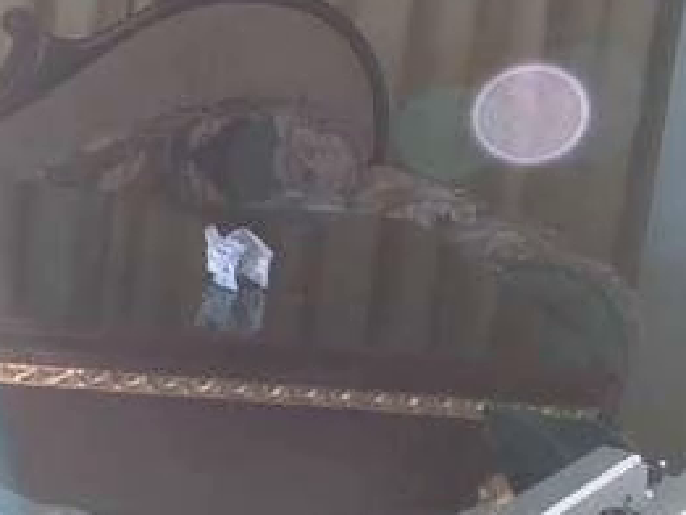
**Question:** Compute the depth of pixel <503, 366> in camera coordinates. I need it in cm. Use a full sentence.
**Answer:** In this image, the depth of pixel <503, 366> is roughly 67.3 centimeters.

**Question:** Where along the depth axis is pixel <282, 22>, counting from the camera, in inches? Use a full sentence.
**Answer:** The depth of pixel <282, 22> is 85.3 inches.

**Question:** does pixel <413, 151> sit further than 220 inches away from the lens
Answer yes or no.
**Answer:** no

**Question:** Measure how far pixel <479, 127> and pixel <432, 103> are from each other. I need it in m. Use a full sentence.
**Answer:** From pixel <479, 127> to pixel <432, 103> it is 0.150 meters.

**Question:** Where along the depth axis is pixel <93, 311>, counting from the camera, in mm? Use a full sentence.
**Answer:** The distance from the camera to pixel <93, 311> is 638 millimeters.

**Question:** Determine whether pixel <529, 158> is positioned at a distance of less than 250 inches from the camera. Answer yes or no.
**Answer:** yes

